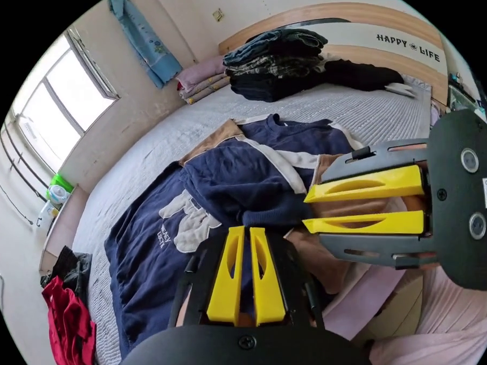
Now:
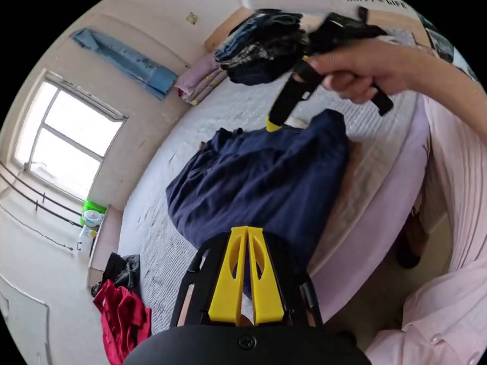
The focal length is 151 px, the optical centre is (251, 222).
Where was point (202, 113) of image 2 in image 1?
[193, 115]
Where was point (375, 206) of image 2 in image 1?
[359, 288]
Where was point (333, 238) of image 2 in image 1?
hidden
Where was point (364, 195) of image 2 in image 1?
[351, 274]
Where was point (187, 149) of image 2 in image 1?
[165, 149]
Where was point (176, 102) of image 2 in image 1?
[172, 95]
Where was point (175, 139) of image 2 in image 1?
[159, 134]
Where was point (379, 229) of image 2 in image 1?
[357, 313]
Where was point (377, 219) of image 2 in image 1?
[358, 303]
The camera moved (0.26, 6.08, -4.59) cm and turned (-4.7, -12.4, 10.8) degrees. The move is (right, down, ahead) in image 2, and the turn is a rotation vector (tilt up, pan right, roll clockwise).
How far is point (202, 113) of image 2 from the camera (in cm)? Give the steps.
In image 1: (193, 115)
Lens distortion: too large to triangulate
Depth by eye ~ 89.7 cm
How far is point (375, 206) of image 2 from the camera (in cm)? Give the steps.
In image 1: (359, 288)
Lens distortion: too large to triangulate
Depth by eye ~ 16.1 cm
